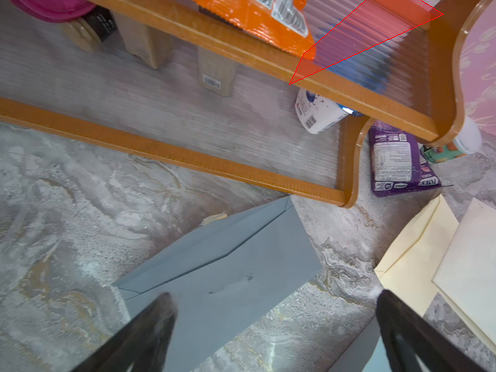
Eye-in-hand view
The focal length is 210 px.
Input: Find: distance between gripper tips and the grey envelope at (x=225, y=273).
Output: 17.7 centimetres.
